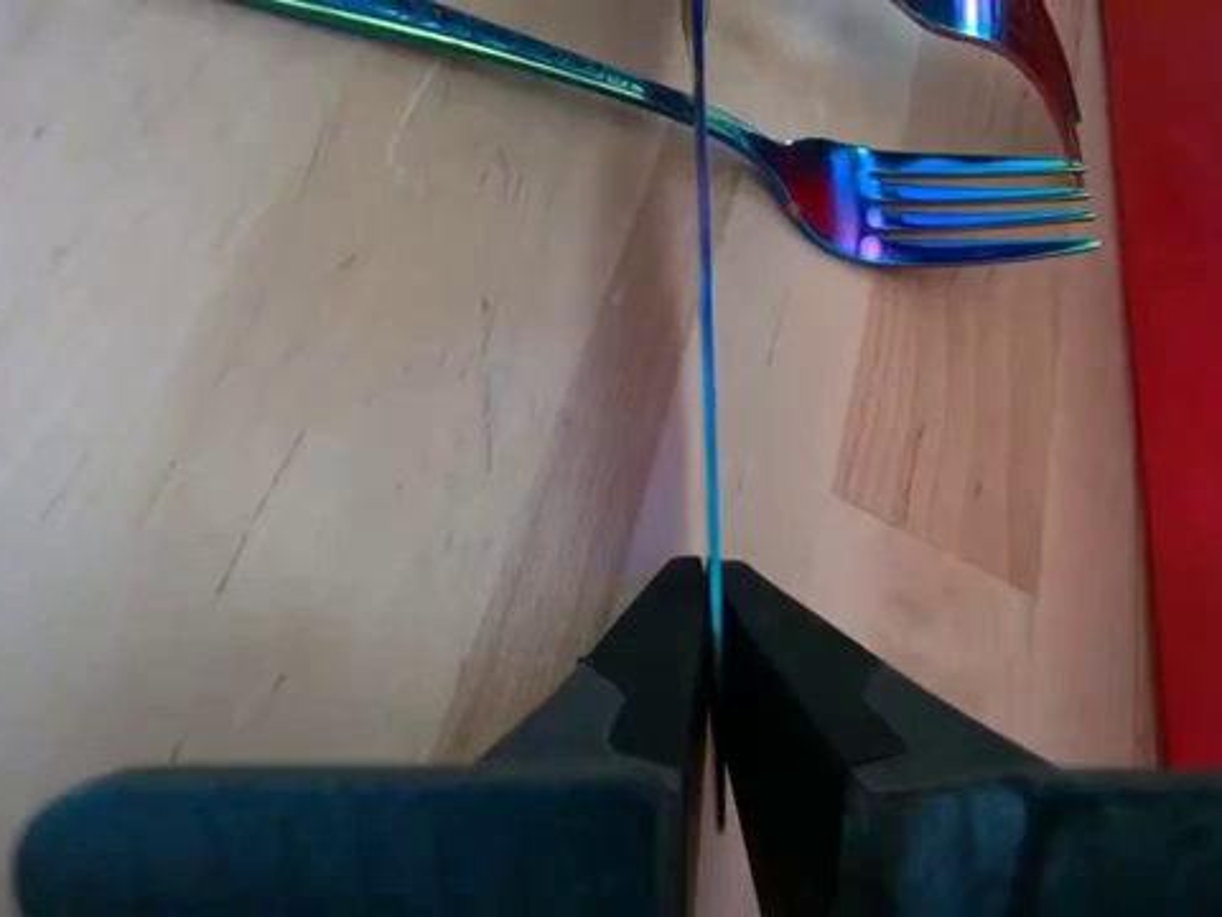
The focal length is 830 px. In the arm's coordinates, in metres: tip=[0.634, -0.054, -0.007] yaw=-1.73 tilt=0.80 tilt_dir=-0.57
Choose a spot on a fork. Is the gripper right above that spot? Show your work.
Fork: at (854, 192)
Spot straight below the gripper: (714, 594)
Error right in the image ≈ 0.022 m
Error up in the image ≈ 0.065 m
Image right, in the arm's axes = (cos(yaw), sin(yaw)) = (cos(-1.73), sin(-1.73)) = (-0.159, -0.987)
Image up, in the arm's axes = (-sin(yaw), cos(yaw)) = (0.987, -0.159)
Move = error right × image right + error up × image up = 0.022 × (-0.159, -0.987) + 0.065 × (0.987, -0.159) = (0.061, -0.032) m
Target = tip + move = (0.634, -0.054) + (0.061, -0.032) = (0.695, -0.086) m
Distance to move = √(0.061² + (-0.032)²) = 0.069 m
Lined up (within 0.02 m)? 0.069 ≥ 0.02, so no
